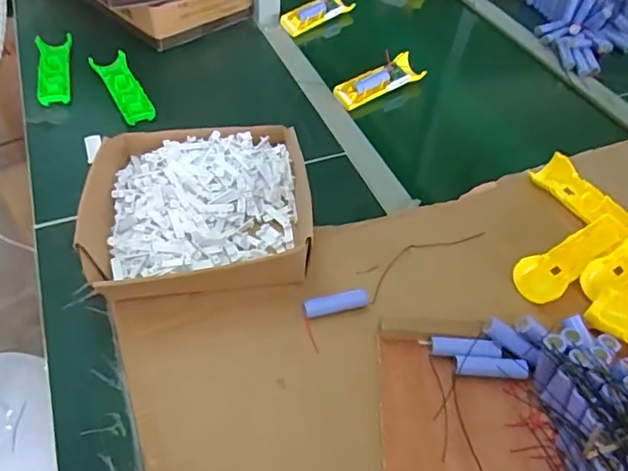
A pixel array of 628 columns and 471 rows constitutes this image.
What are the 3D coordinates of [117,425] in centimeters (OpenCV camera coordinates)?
(-17.4, 16.8, 47.4)

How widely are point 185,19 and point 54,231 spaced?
453 millimetres

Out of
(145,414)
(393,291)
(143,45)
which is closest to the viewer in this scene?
(145,414)

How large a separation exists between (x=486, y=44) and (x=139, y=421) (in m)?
1.938

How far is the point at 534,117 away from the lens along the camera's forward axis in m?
2.107

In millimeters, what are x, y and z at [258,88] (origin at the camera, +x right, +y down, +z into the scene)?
(-88, -231, 840)

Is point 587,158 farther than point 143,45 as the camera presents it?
No

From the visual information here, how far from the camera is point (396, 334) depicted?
20.64 inches

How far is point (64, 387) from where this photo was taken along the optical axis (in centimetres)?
49.9

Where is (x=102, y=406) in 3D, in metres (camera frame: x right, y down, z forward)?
(-0.191, 0.155, 0.485)

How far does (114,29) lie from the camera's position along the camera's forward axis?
900 millimetres

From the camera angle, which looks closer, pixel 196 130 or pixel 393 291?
pixel 393 291

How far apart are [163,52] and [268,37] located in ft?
0.620

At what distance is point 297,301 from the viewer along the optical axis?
550mm

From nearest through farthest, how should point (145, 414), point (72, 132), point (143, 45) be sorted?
point (145, 414), point (72, 132), point (143, 45)

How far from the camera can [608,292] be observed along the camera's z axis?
1.785 ft

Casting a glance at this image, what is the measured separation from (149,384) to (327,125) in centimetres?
42.9

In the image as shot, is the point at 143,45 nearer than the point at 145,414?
No

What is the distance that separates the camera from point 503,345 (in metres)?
0.502

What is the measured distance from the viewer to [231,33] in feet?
3.093

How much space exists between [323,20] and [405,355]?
0.711 metres

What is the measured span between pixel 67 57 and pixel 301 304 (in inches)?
23.37

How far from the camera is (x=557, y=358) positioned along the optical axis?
454 mm
